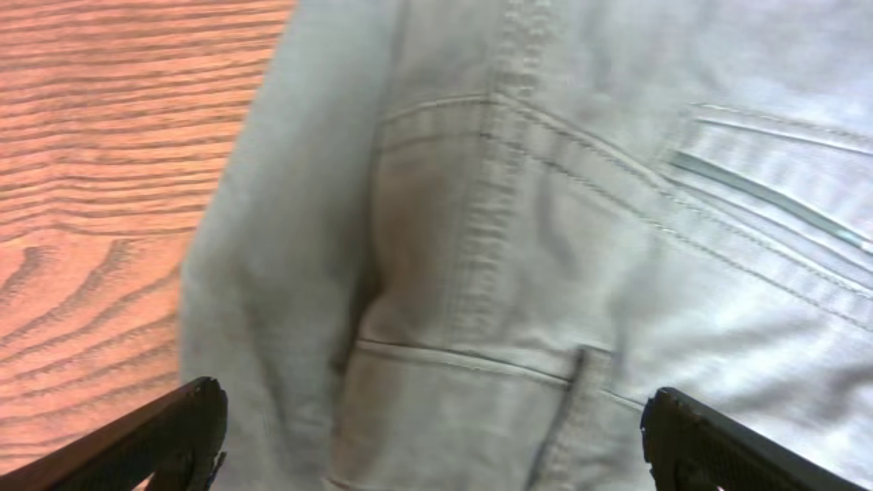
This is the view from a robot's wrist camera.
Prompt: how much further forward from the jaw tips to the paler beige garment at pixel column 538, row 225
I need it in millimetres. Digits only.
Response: 62

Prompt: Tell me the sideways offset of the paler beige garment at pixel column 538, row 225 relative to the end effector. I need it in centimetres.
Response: 3.3 to the right

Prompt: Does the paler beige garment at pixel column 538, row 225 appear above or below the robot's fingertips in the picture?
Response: above

